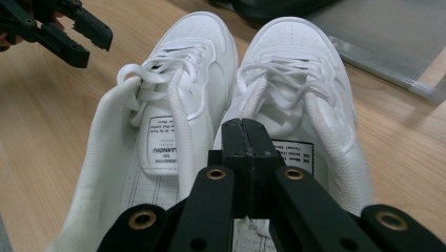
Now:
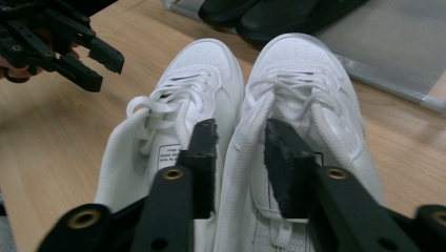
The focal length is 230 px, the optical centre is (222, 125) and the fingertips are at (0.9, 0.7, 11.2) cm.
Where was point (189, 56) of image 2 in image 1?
[184, 28]
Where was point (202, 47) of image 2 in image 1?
[197, 20]
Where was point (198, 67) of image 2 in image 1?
[192, 40]
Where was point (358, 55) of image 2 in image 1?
[353, 38]
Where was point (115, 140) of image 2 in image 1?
[104, 106]
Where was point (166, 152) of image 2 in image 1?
[157, 124]
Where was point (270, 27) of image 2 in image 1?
[268, 4]
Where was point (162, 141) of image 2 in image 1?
[153, 112]
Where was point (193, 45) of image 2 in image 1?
[187, 18]
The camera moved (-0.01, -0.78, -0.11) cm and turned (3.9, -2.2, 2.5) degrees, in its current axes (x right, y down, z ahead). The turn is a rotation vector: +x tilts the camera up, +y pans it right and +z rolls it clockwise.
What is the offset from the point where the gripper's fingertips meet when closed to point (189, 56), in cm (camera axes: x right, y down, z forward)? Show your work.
Same point in image 1: (184, 28)
Lens distortion: small
With the camera's turn undone = (184, 28) rotated by (-3.9, 2.2, -2.5) degrees = (190, 48)
Parallax in y = 48 − 56 = -8 px, too small to triangulate
Estimated depth ≈ 24.5 cm
Right of the camera ≈ -3.5 cm
Down from the camera ≈ -7.5 cm
Offset = (right, down, depth) − fingertips = (-3.5, -7.5, 24.5) − (0.9, 0.7, 11.2) = (-4.4, -8.2, 13.3) cm
Would closing now pinch that exact spot? no
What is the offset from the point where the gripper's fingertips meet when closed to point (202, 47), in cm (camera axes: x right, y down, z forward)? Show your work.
Same point in image 1: (197, 20)
Lens distortion: small
With the camera's turn undone = (197, 20) rotated by (-3.9, 2.2, -2.5) degrees = (202, 40)
Parallax in y = 40 − 47 = -7 px, too small to triangulate
Estimated depth ≈ 25.1 cm
Right of the camera = (x − centre x) × depth ÷ focal length = (202 − 222) × 25.1 ÷ 230 = -2.2 cm
Down from the camera = (y − centre y) × depth ÷ focal length = (47 − 125) × 25.1 ÷ 230 = -8.5 cm
Offset = (right, down, depth) − fingertips = (-2.2, -8.5, 25.1) − (0.9, 0.7, 11.2) = (-3.1, -9.2, 13.9) cm
Would closing now pinch that exact spot? no
